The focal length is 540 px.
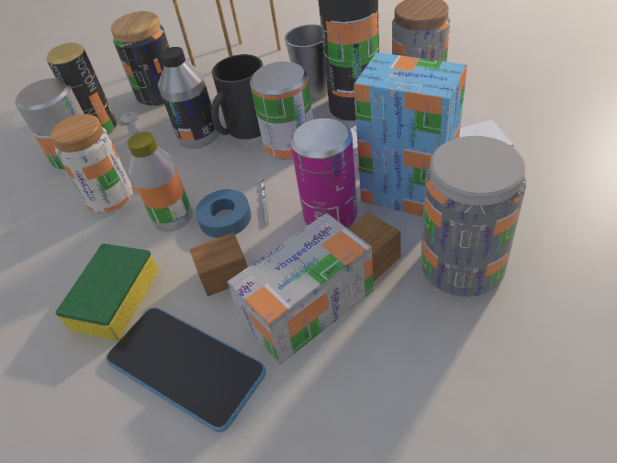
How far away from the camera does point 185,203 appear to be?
67.0 centimetres

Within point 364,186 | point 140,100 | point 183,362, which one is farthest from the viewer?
point 140,100

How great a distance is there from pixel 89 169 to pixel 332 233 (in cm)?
31.9

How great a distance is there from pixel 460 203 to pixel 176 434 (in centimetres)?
32.9

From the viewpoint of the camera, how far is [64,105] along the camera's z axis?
2.380 ft

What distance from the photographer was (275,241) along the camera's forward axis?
2.120ft

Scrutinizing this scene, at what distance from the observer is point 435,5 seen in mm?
777

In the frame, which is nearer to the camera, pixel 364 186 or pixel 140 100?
pixel 364 186

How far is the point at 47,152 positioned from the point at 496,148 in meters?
0.605

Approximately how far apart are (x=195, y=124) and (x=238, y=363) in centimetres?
36.9

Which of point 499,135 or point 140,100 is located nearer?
point 499,135

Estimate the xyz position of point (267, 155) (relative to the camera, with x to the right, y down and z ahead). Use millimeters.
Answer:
(-57, -105, 757)

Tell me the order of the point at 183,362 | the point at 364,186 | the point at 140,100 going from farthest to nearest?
the point at 140,100
the point at 364,186
the point at 183,362

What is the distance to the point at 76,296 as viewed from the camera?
0.576 meters

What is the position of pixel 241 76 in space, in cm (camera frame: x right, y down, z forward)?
(-9.8, -22.4, 78.9)

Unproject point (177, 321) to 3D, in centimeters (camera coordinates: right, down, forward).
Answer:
(-13.8, 9.5, 57.3)

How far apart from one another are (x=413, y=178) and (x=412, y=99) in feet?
0.337

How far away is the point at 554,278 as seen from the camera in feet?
1.858

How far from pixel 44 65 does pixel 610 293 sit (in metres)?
0.995

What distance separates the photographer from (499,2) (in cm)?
97.6

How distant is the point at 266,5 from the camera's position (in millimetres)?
1076

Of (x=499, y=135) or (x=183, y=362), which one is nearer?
(x=183, y=362)

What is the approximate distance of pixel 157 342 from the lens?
1.831 feet
